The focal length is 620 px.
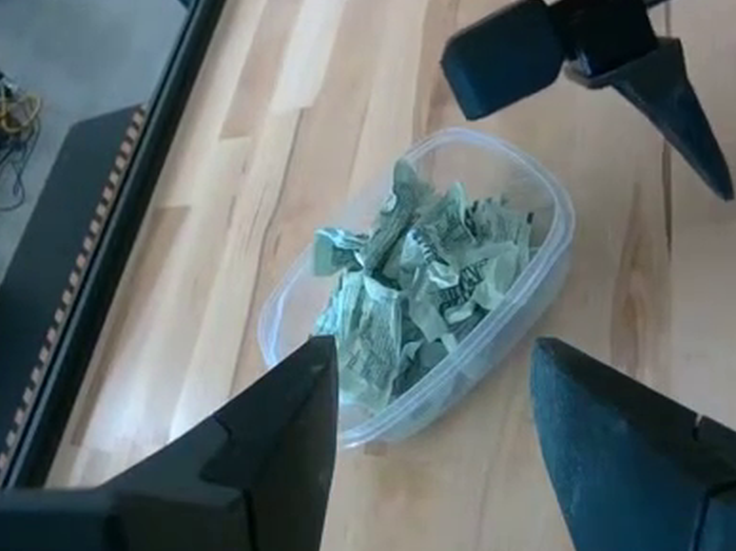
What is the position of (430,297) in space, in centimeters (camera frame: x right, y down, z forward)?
(2.6, 0.9, 25.5)

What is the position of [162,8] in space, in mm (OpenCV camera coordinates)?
(-823, -1074, 2445)

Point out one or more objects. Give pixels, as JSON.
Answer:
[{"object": "clear tub", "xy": [421, 289]}]

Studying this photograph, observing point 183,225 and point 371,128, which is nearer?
point 371,128

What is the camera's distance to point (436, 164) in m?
0.34

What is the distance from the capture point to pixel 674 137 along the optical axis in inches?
8.45

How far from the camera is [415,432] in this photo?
267mm

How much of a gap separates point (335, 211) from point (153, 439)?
0.557ft

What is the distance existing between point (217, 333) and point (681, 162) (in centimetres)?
26.4

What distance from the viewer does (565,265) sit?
26.3cm

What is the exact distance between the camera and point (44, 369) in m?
0.41

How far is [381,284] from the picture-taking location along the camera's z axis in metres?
0.27

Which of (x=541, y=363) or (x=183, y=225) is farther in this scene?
(x=183, y=225)

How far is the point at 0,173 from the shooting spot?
2.53 metres

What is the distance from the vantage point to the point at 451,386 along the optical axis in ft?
0.81

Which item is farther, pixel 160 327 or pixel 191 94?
pixel 191 94

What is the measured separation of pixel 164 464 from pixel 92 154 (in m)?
2.39

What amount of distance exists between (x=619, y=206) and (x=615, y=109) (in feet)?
0.18
